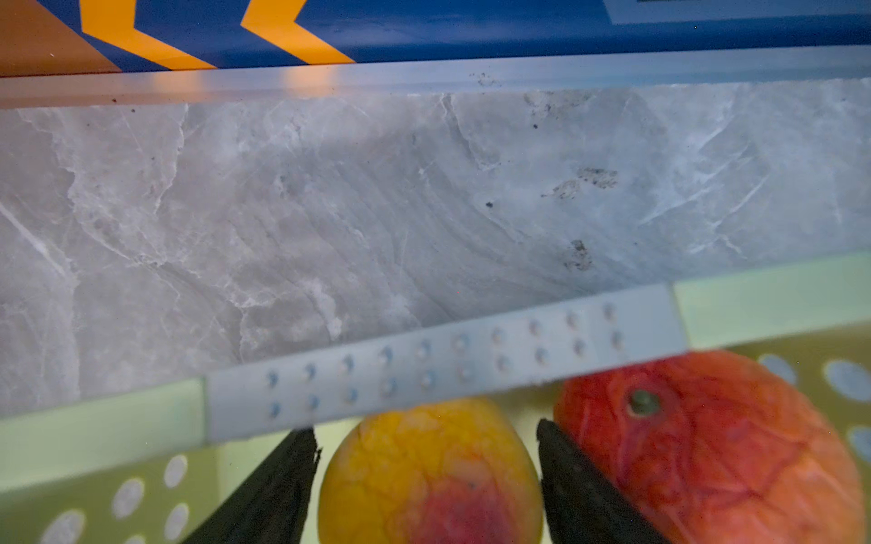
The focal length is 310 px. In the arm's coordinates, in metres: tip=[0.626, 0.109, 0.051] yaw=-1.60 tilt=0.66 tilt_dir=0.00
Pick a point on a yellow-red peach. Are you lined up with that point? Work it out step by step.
Yellow-red peach: pixel (428, 471)
Spot straight below the gripper: (427, 439)
Error right in the picture ≈ 0.000 m
Error up in the picture ≈ 0.000 m
Picture right, in the arm's axes = (cos(yaw), sin(yaw)) = (cos(-1.60), sin(-1.60)) = (-0.029, -1.000)
Picture up, in the arm's axes = (-sin(yaw), cos(yaw)) = (1.000, -0.029)
Move = error right · picture right + error up · picture up = 0.000 · (-0.029, -1.000) + 0.000 · (1.000, -0.029) = (0.000, 0.000) m
Goal = tip + move = (0.626, 0.109) + (0.000, 0.000) = (0.626, 0.109) m
Distance to move = √(0.000² + 0.000²) = 0.000 m
Lined up (within 0.02 m)? 0.000 < 0.02, so yes
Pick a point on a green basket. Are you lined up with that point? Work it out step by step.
Green basket: pixel (94, 437)
Spot straight below the gripper: (427, 439)
Error right in the picture ≈ -0.054 m
Error up in the picture ≈ 0.014 m
Picture right, in the arm's axes = (cos(yaw), sin(yaw)) = (cos(-1.60), sin(-1.60)) = (-0.029, -1.000)
Picture up, in the arm's axes = (-sin(yaw), cos(yaw)) = (1.000, -0.029)
Move = error right · picture right + error up · picture up = -0.054 · (-0.029, -1.000) + 0.014 · (1.000, -0.029) = (0.016, 0.054) m
Goal = tip + move = (0.626, 0.109) + (0.016, 0.054) = (0.642, 0.163) m
Distance to move = √(0.016² + 0.054²) = 0.056 m
Lined up (within 0.02 m)? 0.056 ≥ 0.02, so no
